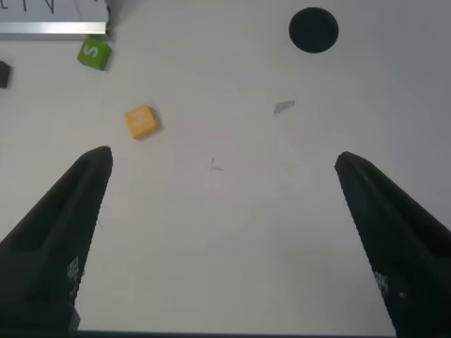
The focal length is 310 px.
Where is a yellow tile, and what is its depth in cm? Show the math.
Pixel: (140, 120)
Edges: (134, 109), (147, 135)
Span in the image = sqrt((147 - 134)^2 + (135 - 109)^2) = 29 px
Real span: about 3.4 cm
Depth = focal length * real span / span in the image = 310 * 3.4 / 29 = 36.3 cm
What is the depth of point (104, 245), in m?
0.35
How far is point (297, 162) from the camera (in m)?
0.35
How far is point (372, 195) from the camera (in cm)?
9.4
